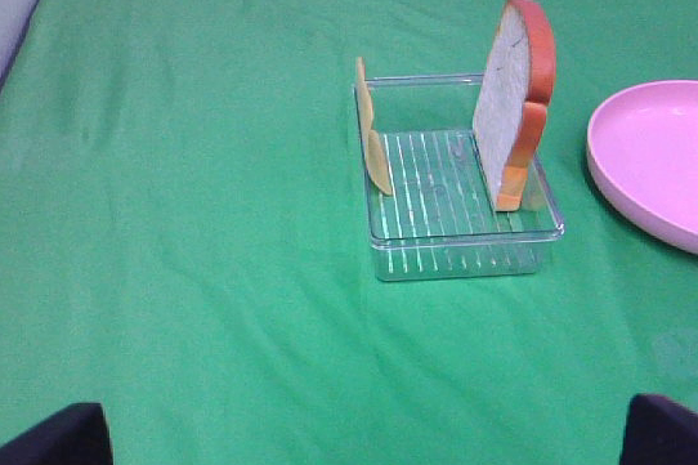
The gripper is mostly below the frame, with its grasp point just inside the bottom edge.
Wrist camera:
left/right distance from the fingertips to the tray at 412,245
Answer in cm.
Right by 3.7 centimetres
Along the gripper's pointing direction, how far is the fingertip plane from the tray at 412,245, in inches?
12.4 inches
